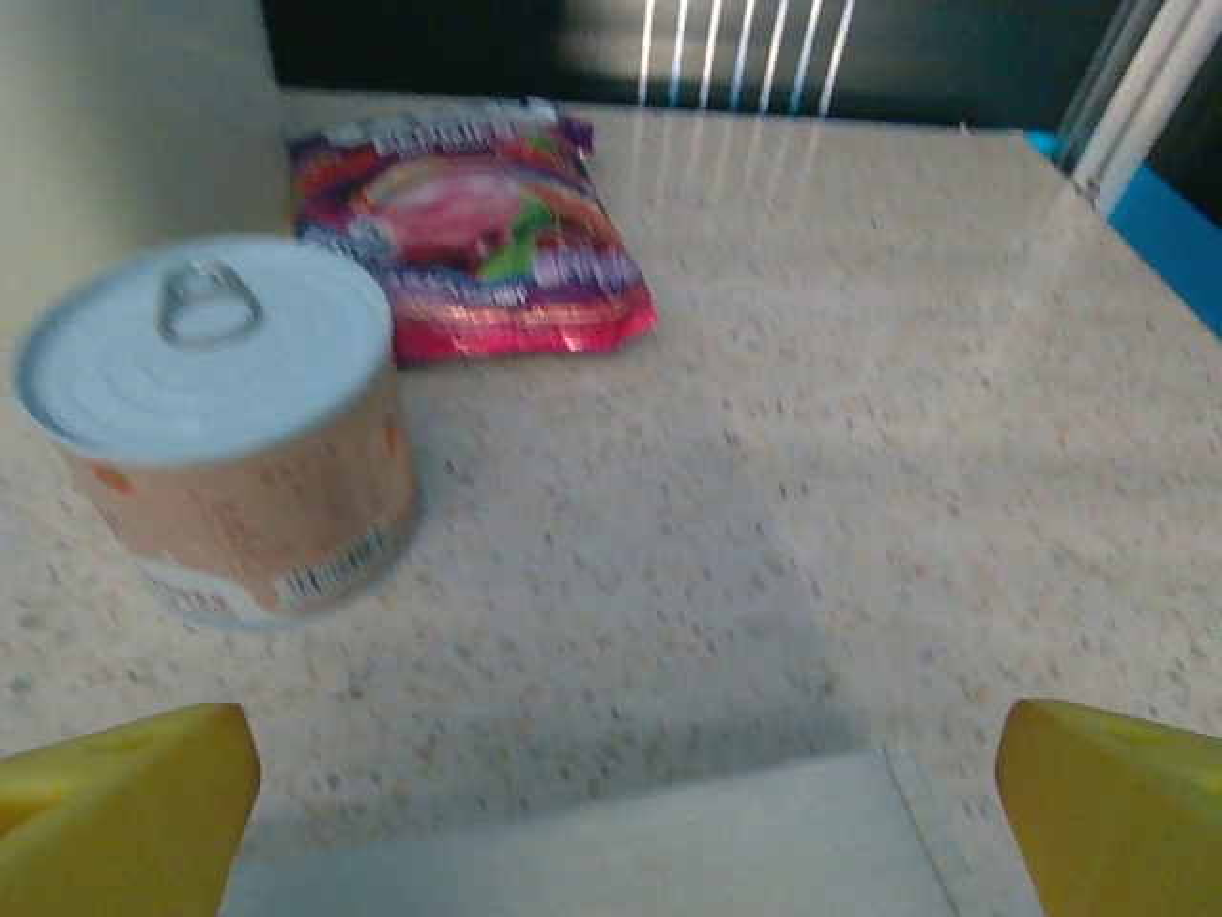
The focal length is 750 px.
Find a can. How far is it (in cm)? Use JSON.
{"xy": [218, 430], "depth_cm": 14.3}
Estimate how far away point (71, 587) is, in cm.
18.5
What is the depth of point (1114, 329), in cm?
30.6
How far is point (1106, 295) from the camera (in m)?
0.33
